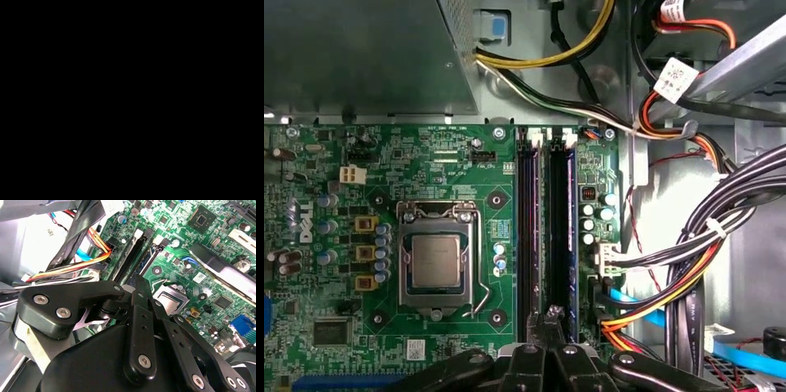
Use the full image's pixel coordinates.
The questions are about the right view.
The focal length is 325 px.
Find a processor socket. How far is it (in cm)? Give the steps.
Pixel: (437, 263)
Opposite edges: (435, 234), (435, 287)
Size in pixels = 287 - 234 = 53 px
True size ≈ 3.3 cm
Distance = focal length * true size / size in pixels = 325 * 3.3 / 53 = 20.2 cm
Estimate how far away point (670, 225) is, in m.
0.228
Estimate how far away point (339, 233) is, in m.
0.205
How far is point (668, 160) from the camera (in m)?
0.230
